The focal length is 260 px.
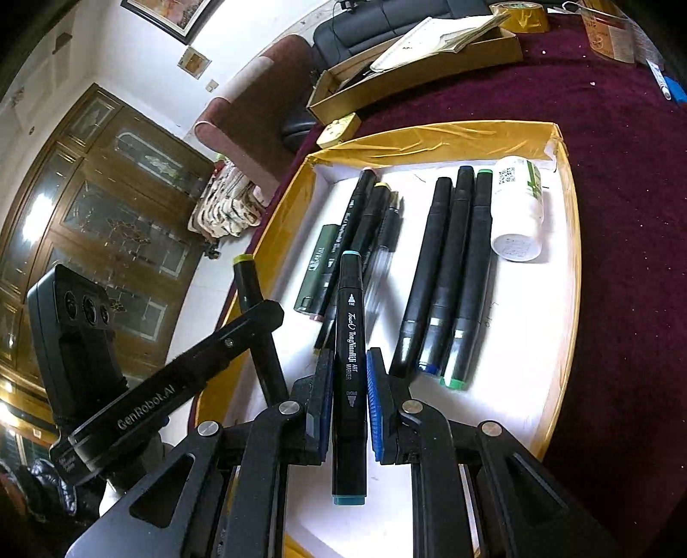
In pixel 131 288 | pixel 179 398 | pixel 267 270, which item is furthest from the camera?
pixel 131 288

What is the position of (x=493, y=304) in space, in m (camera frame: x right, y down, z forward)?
(0.082, 0.008, 0.129)

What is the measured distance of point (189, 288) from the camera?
8.431 feet

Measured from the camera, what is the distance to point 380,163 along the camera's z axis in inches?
8.31

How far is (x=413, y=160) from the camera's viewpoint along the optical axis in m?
0.19

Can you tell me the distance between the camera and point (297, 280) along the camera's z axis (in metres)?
0.23

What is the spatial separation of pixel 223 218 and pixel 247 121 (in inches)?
34.74

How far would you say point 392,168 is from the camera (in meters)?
0.21

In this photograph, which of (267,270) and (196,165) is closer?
(267,270)

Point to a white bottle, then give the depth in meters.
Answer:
(518,210), 0.109 meters

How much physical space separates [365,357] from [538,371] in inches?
3.53

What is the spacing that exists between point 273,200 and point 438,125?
0.23 metres

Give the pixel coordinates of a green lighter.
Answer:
[320,266]

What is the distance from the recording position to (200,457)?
0.170ft

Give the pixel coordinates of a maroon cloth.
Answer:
(623, 172)

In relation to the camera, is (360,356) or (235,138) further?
(235,138)

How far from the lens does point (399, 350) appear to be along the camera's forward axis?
0.461ft

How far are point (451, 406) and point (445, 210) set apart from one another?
119 millimetres

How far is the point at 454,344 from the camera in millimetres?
124

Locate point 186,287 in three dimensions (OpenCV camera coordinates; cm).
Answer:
(-179.1, -3.3, 259.9)
